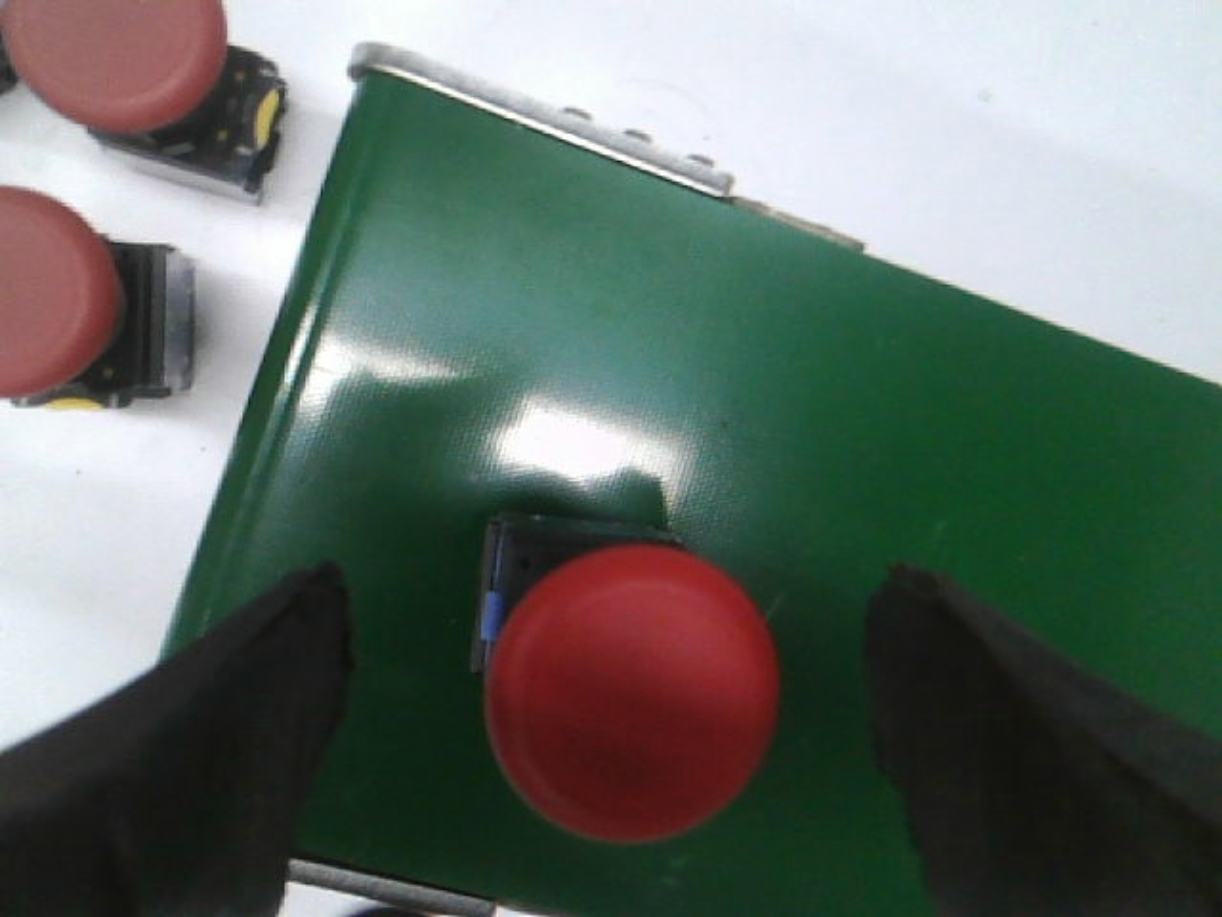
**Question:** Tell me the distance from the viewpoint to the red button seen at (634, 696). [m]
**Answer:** Approximately 0.129 m.

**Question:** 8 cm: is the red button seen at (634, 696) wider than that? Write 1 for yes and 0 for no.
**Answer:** 0

